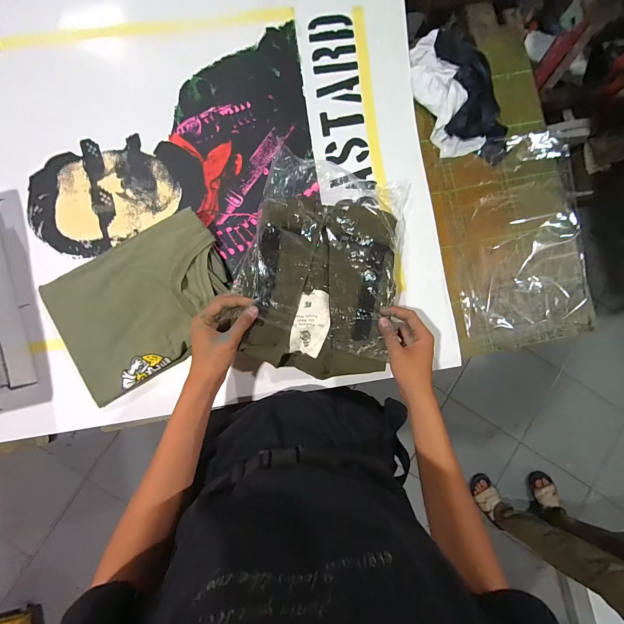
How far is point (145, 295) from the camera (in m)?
0.492
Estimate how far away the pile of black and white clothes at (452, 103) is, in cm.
53.8
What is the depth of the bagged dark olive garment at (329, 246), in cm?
49.4
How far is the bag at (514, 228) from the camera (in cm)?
54.5
